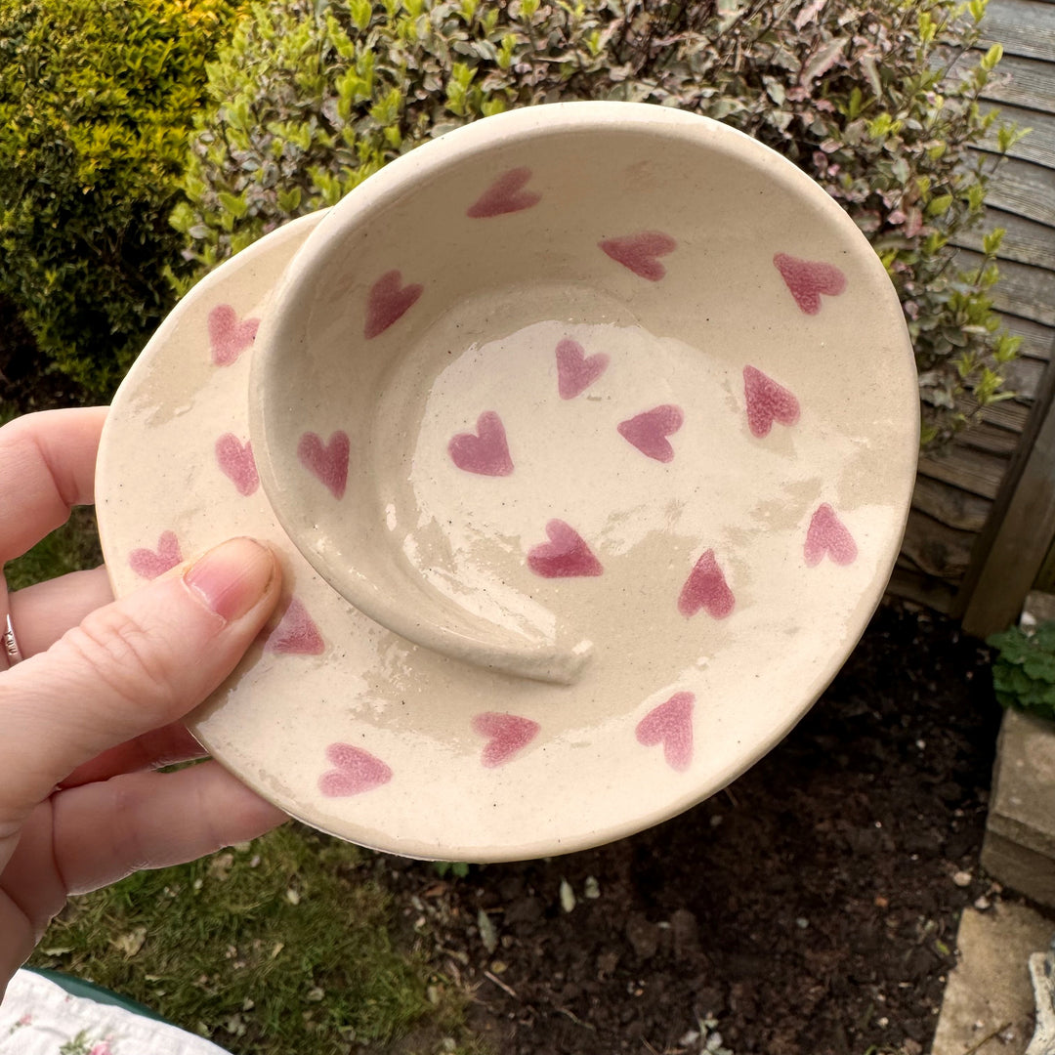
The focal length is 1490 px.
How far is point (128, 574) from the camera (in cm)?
24.8
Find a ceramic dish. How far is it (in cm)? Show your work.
Position in the image: (527, 477)
Edge pixels: (192, 724), (875, 262)
Apparent size = sqrt((875 - 192)**2 + (724 - 262)**2) = 825 px
Actual size ~ 13.5 cm
Depth = focal length * actual size / apparent size = 1490 * 13.5 / 825 = 24.4 cm
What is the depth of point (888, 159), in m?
0.277
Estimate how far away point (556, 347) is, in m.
0.254
